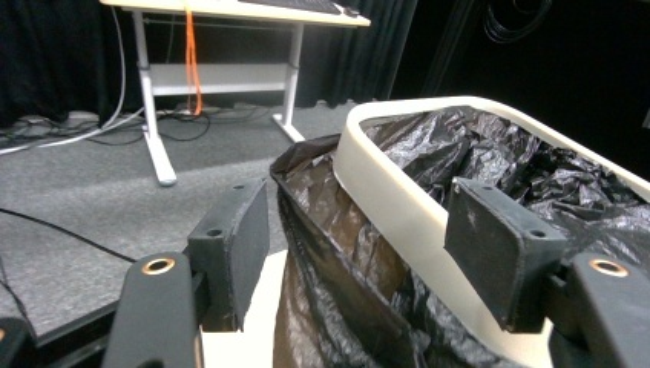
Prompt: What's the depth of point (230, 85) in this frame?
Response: 68.5 inches

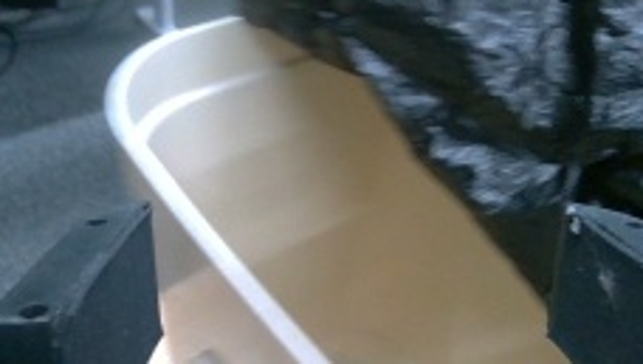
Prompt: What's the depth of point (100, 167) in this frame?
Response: 56.9 inches

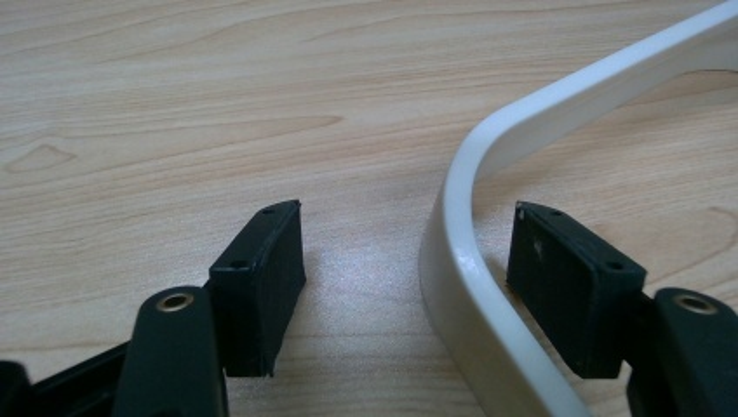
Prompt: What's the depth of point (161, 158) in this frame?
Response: 5.0 inches

